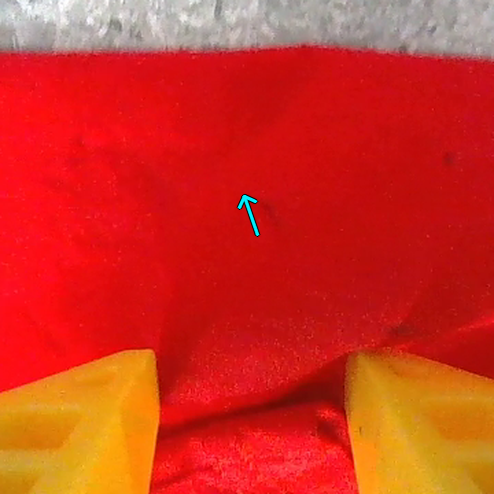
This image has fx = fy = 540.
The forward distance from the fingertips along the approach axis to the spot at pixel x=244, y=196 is 1.4cm.
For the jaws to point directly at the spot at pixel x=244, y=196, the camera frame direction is up.
